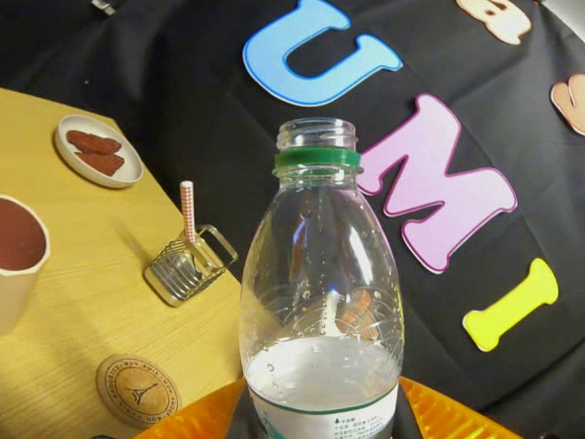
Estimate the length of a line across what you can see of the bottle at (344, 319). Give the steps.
Real span ~ 5.6 cm
Endpoints: (240, 319), (402, 319)
Span in pixels = 402 - 240 = 162 px
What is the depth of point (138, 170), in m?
0.588
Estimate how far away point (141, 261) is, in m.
0.432
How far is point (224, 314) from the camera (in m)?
0.491
